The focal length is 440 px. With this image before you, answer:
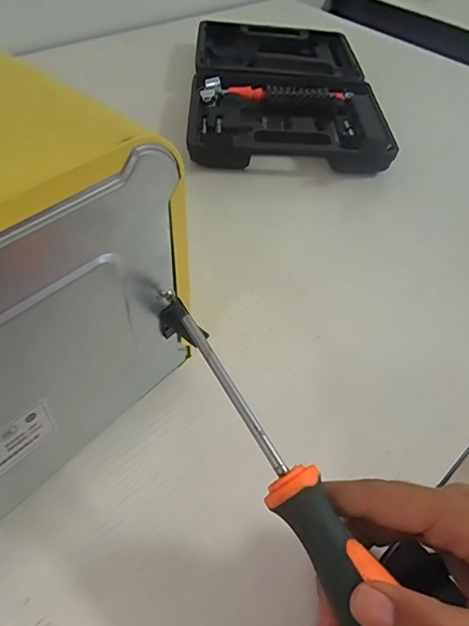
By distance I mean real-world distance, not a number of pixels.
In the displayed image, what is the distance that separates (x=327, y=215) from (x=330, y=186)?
30mm

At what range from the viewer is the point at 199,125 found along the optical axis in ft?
1.59

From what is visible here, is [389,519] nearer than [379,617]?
No

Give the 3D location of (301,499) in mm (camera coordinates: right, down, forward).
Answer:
(27, 74, 177)

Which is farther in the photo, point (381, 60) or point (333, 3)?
point (333, 3)

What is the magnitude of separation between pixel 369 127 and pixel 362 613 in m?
0.45

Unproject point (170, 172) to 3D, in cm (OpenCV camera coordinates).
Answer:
(-2.5, -5.5, 17.5)

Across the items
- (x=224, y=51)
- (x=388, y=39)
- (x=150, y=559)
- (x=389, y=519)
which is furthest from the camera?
(x=388, y=39)

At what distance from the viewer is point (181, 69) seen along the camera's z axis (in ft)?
1.92

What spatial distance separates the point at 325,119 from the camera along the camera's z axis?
0.51 metres

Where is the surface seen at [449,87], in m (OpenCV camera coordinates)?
(0.358, -0.375, 0.740)

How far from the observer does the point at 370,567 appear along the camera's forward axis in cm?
16.4

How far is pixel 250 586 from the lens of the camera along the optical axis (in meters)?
0.22

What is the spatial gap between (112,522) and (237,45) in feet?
2.11

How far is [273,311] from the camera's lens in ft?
1.09

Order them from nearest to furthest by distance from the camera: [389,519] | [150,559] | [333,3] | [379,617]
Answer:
1. [379,617]
2. [389,519]
3. [150,559]
4. [333,3]

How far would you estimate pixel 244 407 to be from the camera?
0.633 feet

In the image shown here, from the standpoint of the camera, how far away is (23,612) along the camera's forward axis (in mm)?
207

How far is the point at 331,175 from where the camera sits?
0.46 m

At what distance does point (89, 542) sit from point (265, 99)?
1.563 feet

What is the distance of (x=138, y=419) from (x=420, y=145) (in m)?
0.87

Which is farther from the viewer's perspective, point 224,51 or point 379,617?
point 224,51

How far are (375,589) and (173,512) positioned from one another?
119 millimetres
